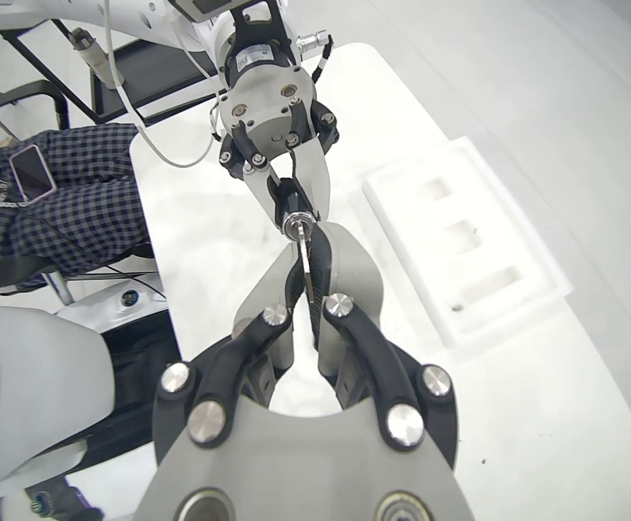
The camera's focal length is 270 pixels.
which farther the spot at (403, 380) vs the foam tray at (423, 260)	the foam tray at (423, 260)
lens-to-spot at (549, 477) distance	35.6 centimeters
sensor-to-table at (522, 428) distance	37.6 centimeters
the spot at (486, 237) depth	41.9 centimeters
